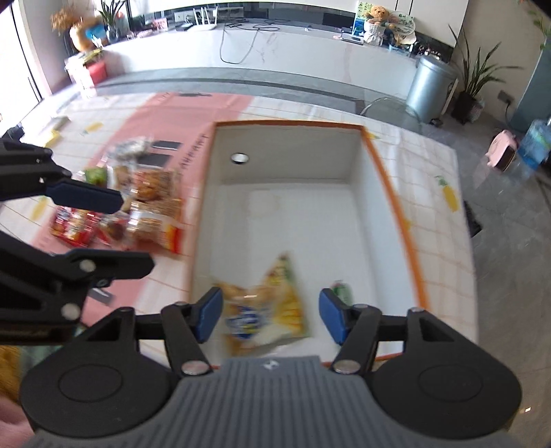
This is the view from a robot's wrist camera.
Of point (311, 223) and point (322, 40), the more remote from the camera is point (322, 40).
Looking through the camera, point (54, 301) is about 7.7 centimeters away.
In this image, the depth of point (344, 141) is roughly 35.6 centimeters.
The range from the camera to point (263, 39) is 134.1 centimeters.
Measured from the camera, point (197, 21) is 141.1 centimeters away.
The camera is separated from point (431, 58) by 105.4 centimeters.
